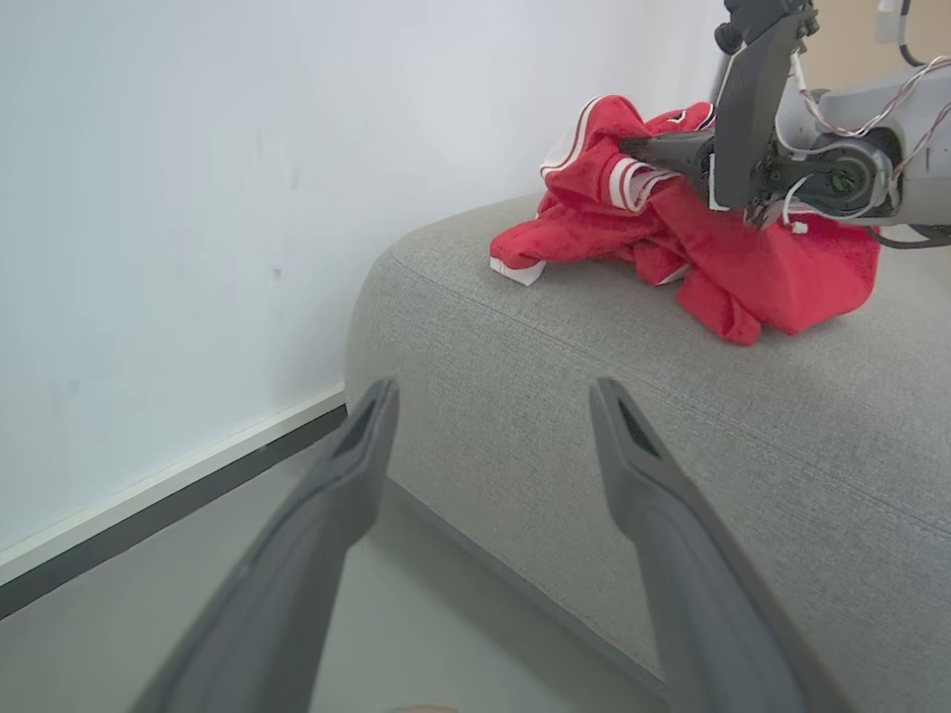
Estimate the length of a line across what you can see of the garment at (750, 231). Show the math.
True span: about 26.2 cm
Endpoints: (541, 173), (875, 266)
Apparent span = sqrt((875 - 541)^2 + (266 - 173)^2) = 347 px
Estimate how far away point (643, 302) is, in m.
0.362
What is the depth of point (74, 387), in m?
0.392
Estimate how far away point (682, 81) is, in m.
1.169
